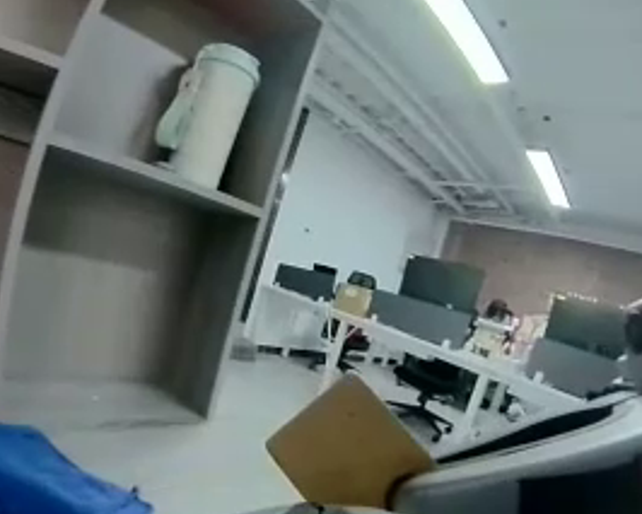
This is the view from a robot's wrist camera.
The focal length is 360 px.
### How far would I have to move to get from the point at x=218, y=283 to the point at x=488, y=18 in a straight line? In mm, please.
Around 2640 millimetres, point to point.

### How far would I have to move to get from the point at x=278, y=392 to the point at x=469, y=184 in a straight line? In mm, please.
Around 3458 millimetres, point to point.

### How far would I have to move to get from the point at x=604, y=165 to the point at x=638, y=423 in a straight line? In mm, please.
Around 4230 millimetres, point to point.

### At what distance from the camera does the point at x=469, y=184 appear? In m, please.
It's roughly 4.494 metres from the lens.

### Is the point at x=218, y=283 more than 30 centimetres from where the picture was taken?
Yes

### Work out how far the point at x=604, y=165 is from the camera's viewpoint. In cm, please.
About 315.9 centimetres.

